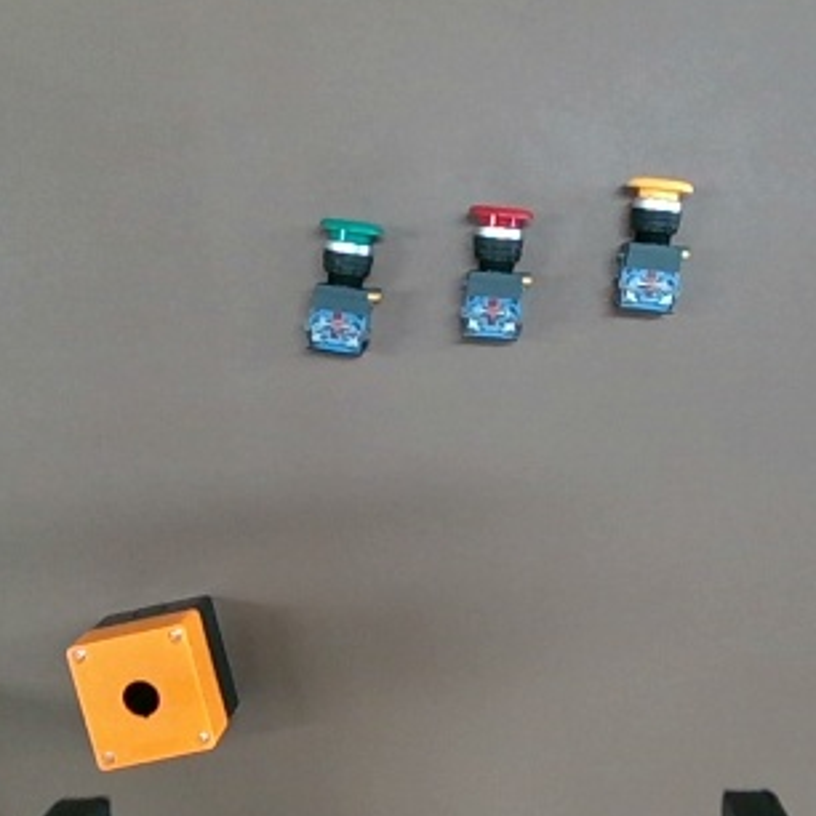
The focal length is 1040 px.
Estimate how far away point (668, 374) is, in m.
0.641
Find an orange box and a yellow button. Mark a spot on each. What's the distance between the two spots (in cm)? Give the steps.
Orange box: pixel (153, 686), depth: about 61.2 cm
Yellow button: pixel (652, 254), depth: about 60.9 cm
Difference in the image plane: about 39.1 cm
Depth difference = 61.2 - 60.9 = 0.3 cm
Total distance = sqrt(difference in the image plane^2 + depth difference^2) = sqrt(39.1^2 + 0.3^2) = 39.1 cm
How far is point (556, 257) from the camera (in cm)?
63.1
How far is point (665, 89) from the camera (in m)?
0.618
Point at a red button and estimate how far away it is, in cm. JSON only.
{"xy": [494, 278], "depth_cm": 60.7}
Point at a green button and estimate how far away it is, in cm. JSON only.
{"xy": [345, 294], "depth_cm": 60.9}
